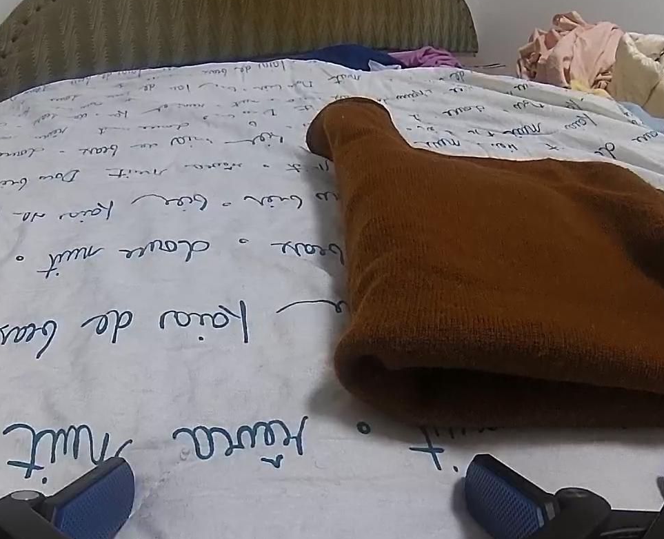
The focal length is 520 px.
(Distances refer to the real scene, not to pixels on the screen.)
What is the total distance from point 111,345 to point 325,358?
8.2 cm

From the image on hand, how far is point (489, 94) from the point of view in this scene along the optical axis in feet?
2.193

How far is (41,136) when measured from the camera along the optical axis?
1.438ft

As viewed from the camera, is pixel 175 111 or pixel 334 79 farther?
pixel 334 79

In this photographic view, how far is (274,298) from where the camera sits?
21.7 cm

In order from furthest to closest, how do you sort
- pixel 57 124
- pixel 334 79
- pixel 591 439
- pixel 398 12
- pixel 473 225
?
pixel 398 12, pixel 334 79, pixel 57 124, pixel 473 225, pixel 591 439

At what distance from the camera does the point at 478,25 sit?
2.258 meters

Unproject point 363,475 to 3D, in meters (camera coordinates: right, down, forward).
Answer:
(0.010, 0.058, 0.139)

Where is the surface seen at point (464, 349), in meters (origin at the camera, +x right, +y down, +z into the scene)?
(0.038, 0.022, 0.143)

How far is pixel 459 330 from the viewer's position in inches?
5.70

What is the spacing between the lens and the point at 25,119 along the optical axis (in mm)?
497

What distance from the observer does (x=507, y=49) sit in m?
2.204

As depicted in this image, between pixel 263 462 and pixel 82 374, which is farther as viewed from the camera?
pixel 82 374

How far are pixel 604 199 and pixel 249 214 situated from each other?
0.660 feet

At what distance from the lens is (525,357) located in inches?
5.65

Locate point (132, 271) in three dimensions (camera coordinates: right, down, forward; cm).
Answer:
(-9.5, -0.1, 23.5)

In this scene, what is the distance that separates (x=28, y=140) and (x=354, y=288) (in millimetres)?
407

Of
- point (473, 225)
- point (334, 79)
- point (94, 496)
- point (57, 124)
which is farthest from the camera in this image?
point (334, 79)

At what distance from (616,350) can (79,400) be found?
0.178 meters

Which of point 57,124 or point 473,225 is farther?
point 57,124

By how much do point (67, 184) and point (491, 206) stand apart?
0.284 m

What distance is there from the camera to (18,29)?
3.141 ft

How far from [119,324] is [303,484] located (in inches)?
4.19
